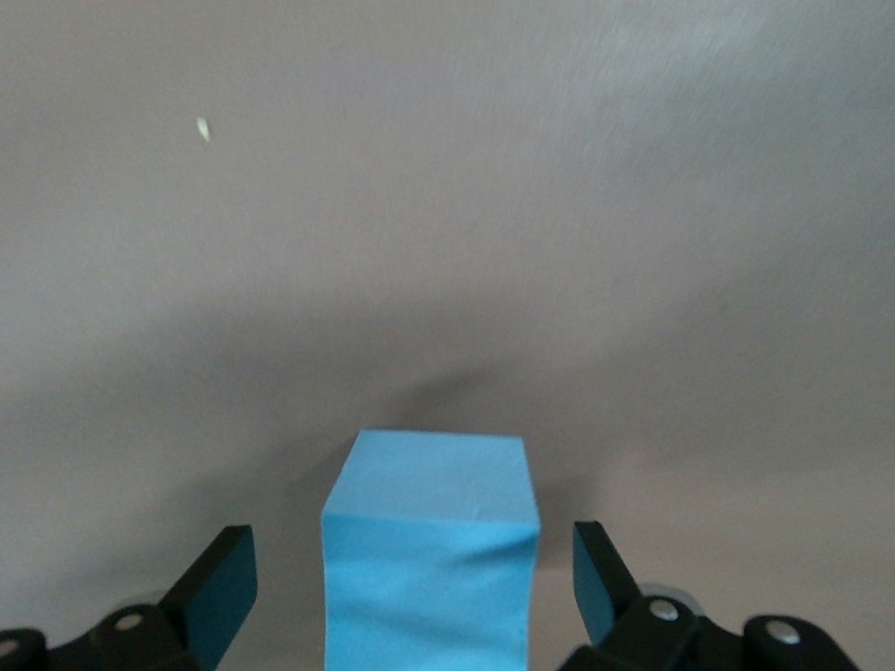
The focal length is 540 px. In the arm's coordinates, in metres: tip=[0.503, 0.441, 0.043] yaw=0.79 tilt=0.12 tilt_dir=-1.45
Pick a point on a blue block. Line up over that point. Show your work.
Blue block: at (427, 552)
Going straight down, the gripper lands at: (415, 534)
Error right in the image: about 0.006 m
Error up in the image: about 0.011 m, after correcting for the viewing angle (in raw pixels, the point is below the landing spot)
Image right, in the arm's axes = (cos(yaw), sin(yaw)) = (cos(0.79), sin(0.79)) = (0.704, 0.710)
Image up, in the arm's axes = (-sin(yaw), cos(yaw)) = (-0.710, 0.704)
Move = error right * image right + error up * image up = 0.006 * (0.704, 0.710) + 0.011 * (-0.710, 0.704) = (-0.004, 0.012) m
New position = tip + move = (0.503, 0.441) + (-0.004, 0.012) = (0.499, 0.453) m
Distance to move = sqrt((-0.004)^2 + 0.012^2) = 0.013 m
Lined up already (within 0.02 m)? 0.013 < 0.02, so yes
